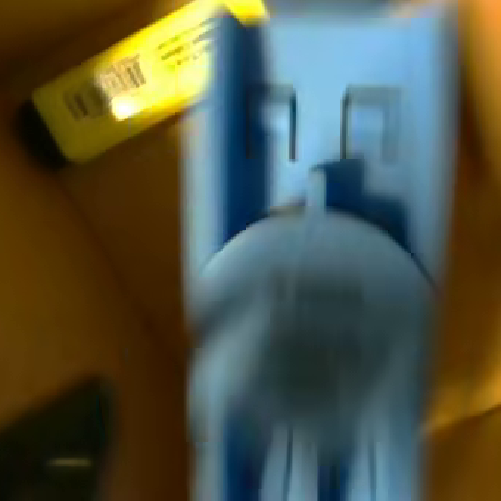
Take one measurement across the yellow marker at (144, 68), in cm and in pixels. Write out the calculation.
Real size ≈ 2.6 cm
Opposite edges: (128, 38), (170, 114)
Size in the image = sqrt((170 - 128)^2 + (114 - 38)^2) = 87 px
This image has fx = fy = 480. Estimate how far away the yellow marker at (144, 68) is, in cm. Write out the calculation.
Depth = focal length * real size / size in the image = 480 * 2.6 / 87 = 14.3 cm
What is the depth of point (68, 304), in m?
0.141
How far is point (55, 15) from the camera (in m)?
0.129
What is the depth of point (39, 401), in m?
0.115
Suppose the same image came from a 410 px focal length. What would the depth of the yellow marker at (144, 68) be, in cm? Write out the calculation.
Depth = focal length * real size / size in the image = 410 * 2.6 / 87 = 12.3 cm
